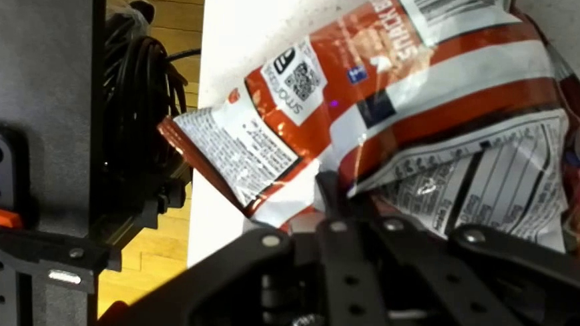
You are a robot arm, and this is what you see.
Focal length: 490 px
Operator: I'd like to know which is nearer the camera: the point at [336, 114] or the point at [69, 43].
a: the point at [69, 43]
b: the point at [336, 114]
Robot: b: the point at [336, 114]
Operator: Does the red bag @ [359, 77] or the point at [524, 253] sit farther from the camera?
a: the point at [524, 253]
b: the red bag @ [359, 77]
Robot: b: the red bag @ [359, 77]
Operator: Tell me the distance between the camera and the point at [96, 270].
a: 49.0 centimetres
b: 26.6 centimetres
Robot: b: 26.6 centimetres
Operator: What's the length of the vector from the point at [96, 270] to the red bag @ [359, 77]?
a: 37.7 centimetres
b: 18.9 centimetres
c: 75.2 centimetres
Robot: b: 18.9 centimetres
